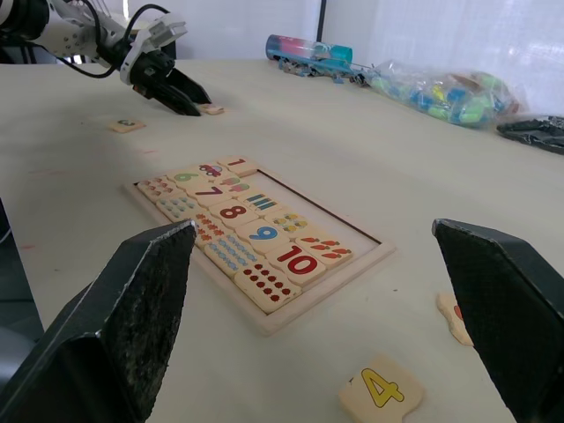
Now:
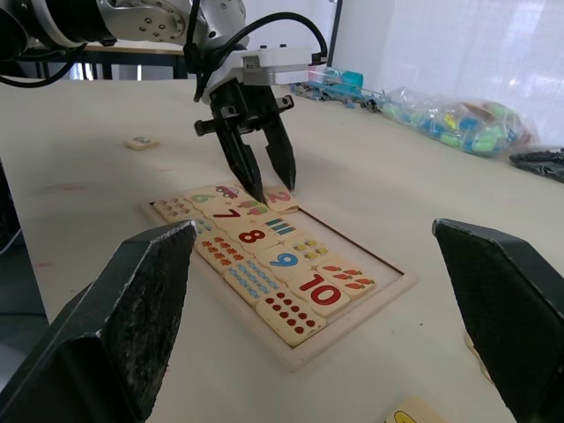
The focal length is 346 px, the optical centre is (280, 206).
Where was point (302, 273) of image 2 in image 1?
[281, 245]
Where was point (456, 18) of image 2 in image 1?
out of view
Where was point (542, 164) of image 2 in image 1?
[528, 133]
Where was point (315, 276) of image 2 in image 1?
[293, 247]
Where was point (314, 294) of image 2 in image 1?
[291, 265]
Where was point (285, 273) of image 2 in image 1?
[264, 246]
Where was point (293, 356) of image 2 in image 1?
[268, 322]
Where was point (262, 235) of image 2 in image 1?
[243, 211]
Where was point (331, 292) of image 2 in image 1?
[308, 262]
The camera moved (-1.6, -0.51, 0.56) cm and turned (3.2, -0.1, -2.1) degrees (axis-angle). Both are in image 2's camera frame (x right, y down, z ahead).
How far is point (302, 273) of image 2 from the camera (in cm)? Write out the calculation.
Same point in image 1: (281, 245)
Lens distortion: small
Corrected for the turn = (281, 245) rotated by (-3.2, 0.1, 2.1) degrees = (280, 265)
Parallax in x = 280 - 302 = -22 px
Pixels from centre = 280 - 280 = 0 px
Depth = (focal length · move right - pixels from centre · move ahead) / parallax = (346 · (-1.6) - 0 · 0.56) / (-22) = (-553.6 - 0) / (-22) = -553.6 / (-22) = 25.2 cm
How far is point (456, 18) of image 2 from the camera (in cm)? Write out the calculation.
Same point in image 1: out of view, so can't triangulate
Estimated depth ≈ 83.5 cm
